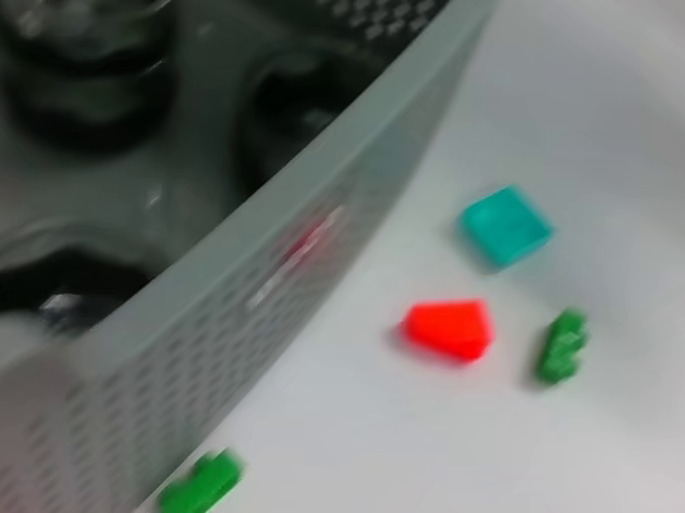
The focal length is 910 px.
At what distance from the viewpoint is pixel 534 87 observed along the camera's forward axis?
491 millimetres

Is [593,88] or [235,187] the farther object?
[593,88]

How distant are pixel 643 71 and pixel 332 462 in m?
0.304

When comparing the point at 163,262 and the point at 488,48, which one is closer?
the point at 163,262

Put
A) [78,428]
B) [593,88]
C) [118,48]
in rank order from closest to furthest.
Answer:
[78,428] < [118,48] < [593,88]

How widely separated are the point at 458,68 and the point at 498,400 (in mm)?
137

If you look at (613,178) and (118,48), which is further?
(613,178)

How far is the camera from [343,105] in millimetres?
423

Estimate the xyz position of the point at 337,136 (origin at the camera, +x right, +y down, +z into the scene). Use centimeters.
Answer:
(-0.1, -3.0, 22.9)

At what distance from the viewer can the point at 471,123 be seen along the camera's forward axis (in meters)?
0.465

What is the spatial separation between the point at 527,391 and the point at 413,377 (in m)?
0.050

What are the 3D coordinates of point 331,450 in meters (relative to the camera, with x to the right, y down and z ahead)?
(-0.004, 0.075, 0.351)

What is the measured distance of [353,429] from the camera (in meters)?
0.358

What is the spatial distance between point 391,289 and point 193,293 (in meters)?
0.210

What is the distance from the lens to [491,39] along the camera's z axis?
506 mm

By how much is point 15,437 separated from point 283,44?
25.5 cm

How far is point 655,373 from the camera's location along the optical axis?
40.4 cm

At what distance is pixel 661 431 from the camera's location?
387 millimetres

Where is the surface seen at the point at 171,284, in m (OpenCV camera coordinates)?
(-0.037, 0.006, 0.194)

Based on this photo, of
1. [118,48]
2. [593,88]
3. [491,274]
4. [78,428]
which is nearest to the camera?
[78,428]

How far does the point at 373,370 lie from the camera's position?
1.229 ft

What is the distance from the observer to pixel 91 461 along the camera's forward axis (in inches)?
9.42

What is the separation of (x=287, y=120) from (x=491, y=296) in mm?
124
